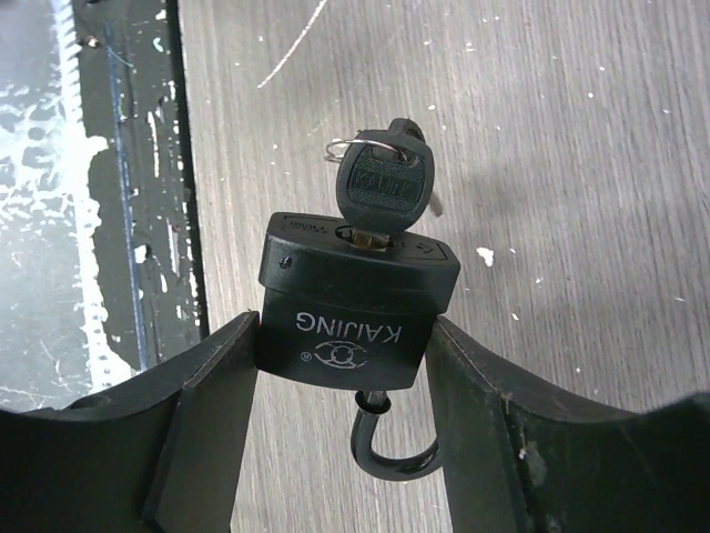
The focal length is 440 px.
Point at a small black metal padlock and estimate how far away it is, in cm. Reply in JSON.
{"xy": [351, 311], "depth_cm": 12.4}
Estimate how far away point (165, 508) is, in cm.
7.3
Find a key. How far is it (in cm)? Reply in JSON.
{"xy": [385, 172], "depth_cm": 11.6}
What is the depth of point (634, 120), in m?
0.189
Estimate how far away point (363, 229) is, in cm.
12.3
